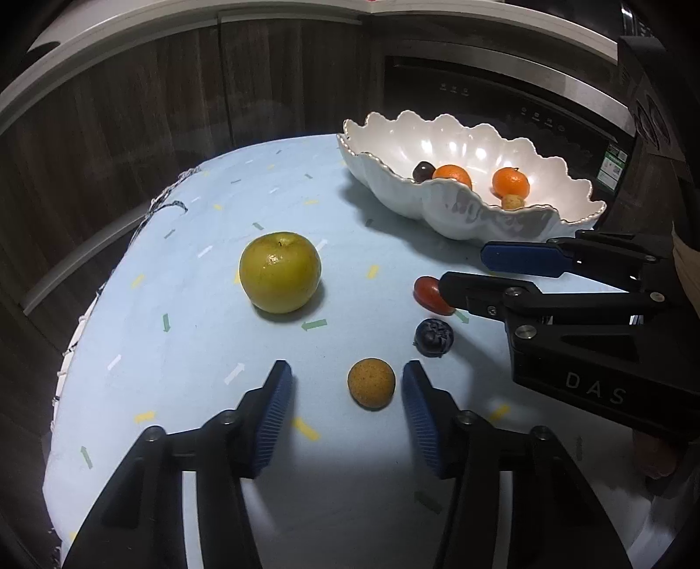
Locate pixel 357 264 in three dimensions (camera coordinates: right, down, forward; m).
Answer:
(0.009, -0.024, 0.190)

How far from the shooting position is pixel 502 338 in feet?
0.477

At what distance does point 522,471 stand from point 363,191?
27.2 centimetres

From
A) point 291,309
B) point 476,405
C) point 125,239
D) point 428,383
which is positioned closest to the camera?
point 428,383

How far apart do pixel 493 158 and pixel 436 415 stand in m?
0.361

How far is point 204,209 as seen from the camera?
0.245 meters

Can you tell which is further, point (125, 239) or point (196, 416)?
point (125, 239)

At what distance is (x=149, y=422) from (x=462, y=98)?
0.680 meters

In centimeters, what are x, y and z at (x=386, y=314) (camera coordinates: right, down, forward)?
(2.5, 1.0, 16.0)

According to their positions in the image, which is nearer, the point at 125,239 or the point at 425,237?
the point at 425,237

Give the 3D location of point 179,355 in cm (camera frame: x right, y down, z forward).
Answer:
(-9.9, 3.4, 13.6)

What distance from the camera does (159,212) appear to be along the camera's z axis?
24.0 cm

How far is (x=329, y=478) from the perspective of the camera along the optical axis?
9.8cm

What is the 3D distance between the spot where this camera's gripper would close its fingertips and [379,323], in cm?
3.8

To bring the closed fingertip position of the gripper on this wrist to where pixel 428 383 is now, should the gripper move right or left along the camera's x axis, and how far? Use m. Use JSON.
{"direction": "right", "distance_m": 0.032}

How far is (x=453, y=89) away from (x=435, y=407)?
62.1 cm

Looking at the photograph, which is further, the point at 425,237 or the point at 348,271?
the point at 425,237

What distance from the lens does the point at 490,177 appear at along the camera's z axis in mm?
290

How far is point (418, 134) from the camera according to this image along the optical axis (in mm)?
306

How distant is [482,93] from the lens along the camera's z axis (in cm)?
37.2

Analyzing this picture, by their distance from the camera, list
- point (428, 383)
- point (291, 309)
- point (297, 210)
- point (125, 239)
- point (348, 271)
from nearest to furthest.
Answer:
point (428, 383)
point (291, 309)
point (348, 271)
point (297, 210)
point (125, 239)

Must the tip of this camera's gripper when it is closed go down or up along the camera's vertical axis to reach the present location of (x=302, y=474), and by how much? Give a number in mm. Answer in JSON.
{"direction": "down", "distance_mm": 43}

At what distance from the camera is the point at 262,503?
3.44 inches

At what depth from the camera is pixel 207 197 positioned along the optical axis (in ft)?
0.868

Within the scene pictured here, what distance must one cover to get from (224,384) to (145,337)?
7.4cm

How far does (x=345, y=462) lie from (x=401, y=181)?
16.6 cm

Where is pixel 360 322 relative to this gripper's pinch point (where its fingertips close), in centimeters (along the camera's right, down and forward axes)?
(0.9, -2.1, 2.6)
